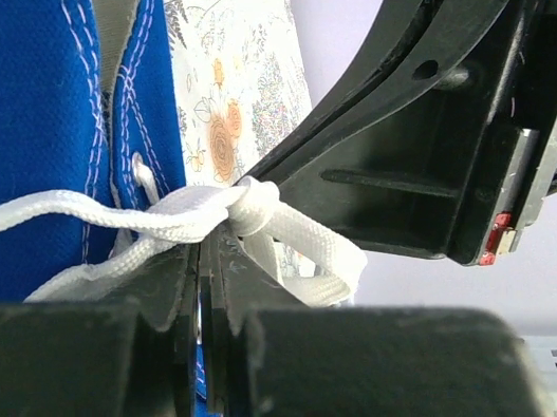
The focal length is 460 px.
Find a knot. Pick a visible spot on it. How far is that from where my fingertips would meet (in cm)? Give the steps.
Where the fingertips would meet: at (205, 225), depth ~ 14.9 cm
Knot: at (252, 211), depth ~ 11.8 cm
Ahead = object depth - fingertip depth = 11.8 - 14.9 = -3.1 cm
Right of the fingertips ~ 1.2 cm
Down from the fingertips ~ -0.7 cm
Distance = sqrt(ahead**2 + right**2 + down**2) = sqrt((-3.1)**2 + 1.2**2 + (-0.7)**2) = 3.4 cm
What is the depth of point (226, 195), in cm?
11.4
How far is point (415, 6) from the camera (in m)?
0.160
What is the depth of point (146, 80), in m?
0.120
